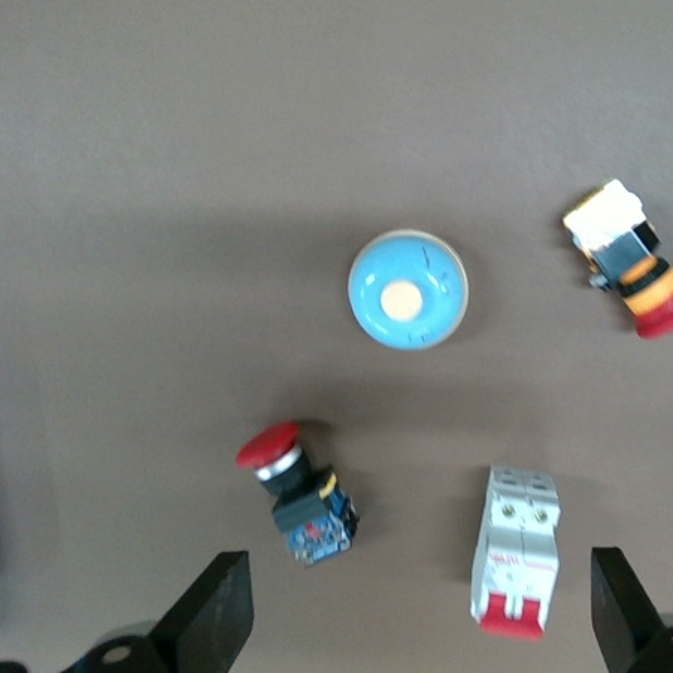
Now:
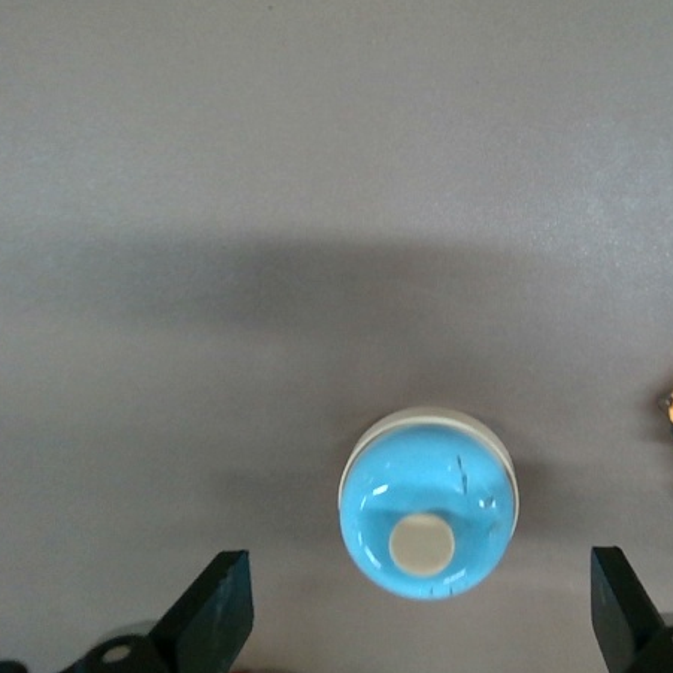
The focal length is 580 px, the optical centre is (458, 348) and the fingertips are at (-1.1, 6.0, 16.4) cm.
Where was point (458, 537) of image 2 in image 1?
[426, 296]
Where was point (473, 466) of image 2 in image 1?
[434, 255]
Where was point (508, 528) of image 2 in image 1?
[459, 300]
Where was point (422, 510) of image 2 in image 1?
[402, 280]
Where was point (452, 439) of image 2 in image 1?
[420, 241]
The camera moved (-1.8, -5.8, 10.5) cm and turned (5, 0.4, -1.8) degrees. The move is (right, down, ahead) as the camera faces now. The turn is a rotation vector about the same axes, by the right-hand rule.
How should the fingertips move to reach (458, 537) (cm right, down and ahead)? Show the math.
In image 1: (426, 296)
Lens distortion: small
Without the rotation = (426, 296) rotated by (-5, -0.4, 1.8) degrees = (423, 346)
Shift in y = 346 - 537 = -191 px
Pixels from centre = 346 - 348 = -2 px
Depth = (focal length * move down - pixels from centre * move ahead) / shift = (580 * (-5.8) - (-2) * 10.5) / (-191) = (-3364 - (-21)) / (-191) = -3343 / (-191) = 17.5 cm
Right of the camera = (x - centre x) * depth / focal length = (458 - 458) * 17.5 / 580 = 0.0 cm
Down from the camera = (y - centre y) * depth / focal length = (537 - 348) * 17.5 / 580 = 5.7 cm
From the fingertips = (right, down, depth) - fingertips = (0.0, 5.7, 17.5) - (-1.1, 6.0, 16.4) = (1.1, -0.3, 1.1) cm
Would the fingertips close on that exact spot? maybe
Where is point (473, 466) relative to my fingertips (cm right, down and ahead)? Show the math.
In image 1: (434, 255)
Lens distortion: small
Without the rotation = (434, 255) rotated by (-5, -0.4, 1.8) degrees = (432, 306)
Shift in y = 306 - 466 = -160 px
Pixels from centre = 306 - 348 = -42 px
Depth = (focal length * move down - pixels from centre * move ahead) / shift = (580 * (-5.8) - (-42) * 10.5) / (-160) = (-3364 - (-441)) / (-160) = -2923 / (-160) = 18.3 cm
Right of the camera = (x - centre x) * depth / focal length = (473 - 458) * 18.3 / 580 = 0.5 cm
Down from the camera = (y - centre y) * depth / focal length = (466 - 348) * 18.3 / 580 = 3.7 cm
From the fingertips = (right, down, depth) - fingertips = (0.5, 3.7, 18.3) - (-1.1, 6.0, 16.4) = (1.6, -2.3, 1.9) cm
Would the fingertips close on that exact spot? no
